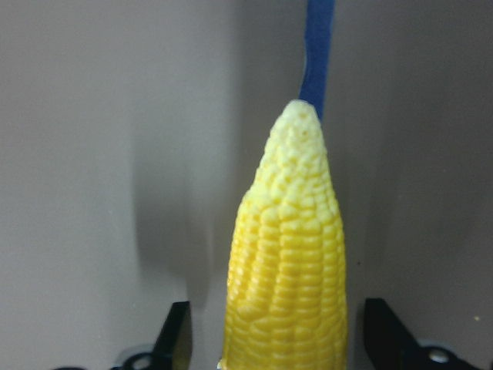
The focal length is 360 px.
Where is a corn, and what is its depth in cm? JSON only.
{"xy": [286, 315], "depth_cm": 11.2}
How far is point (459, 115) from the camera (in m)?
0.143
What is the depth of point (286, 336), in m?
0.112
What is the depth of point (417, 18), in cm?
13.6
